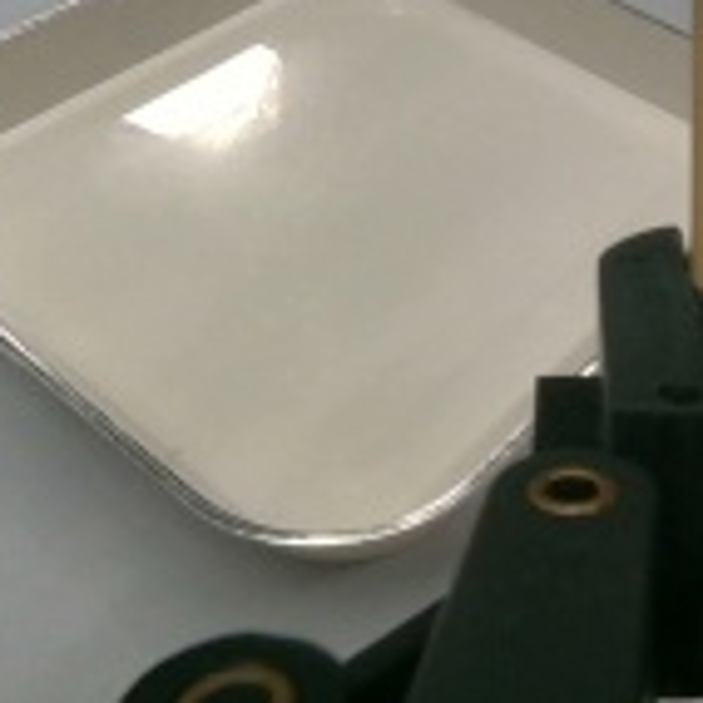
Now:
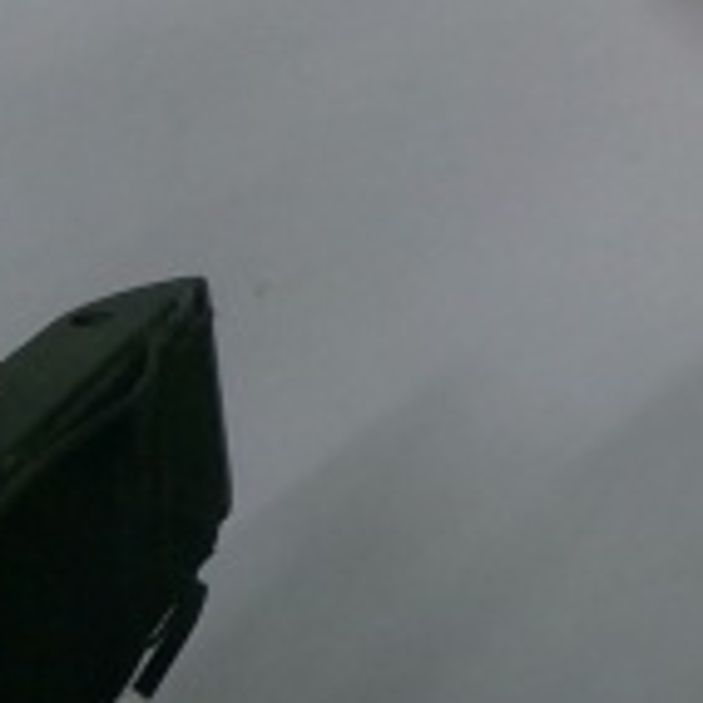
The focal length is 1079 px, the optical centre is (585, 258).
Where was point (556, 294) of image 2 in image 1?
out of view
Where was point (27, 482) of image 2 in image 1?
on the gripper
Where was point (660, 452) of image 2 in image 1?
out of view
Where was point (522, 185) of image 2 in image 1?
out of view
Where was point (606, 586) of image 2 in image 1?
out of view
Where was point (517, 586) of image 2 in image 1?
out of view
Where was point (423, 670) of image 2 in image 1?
out of view
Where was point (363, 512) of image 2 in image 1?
out of view
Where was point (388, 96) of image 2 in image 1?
out of view
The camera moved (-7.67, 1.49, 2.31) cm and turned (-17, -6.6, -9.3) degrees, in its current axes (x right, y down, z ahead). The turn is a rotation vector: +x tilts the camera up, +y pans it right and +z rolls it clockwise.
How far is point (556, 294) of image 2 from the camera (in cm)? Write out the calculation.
Same point in image 1: out of view, so can't triangulate
Depth by eye ≈ 13.8 cm
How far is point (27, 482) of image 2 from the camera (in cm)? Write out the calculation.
Same point in image 1: it moves with the camera, so can't triangulate
Depth by eye ≈ 6.4 cm
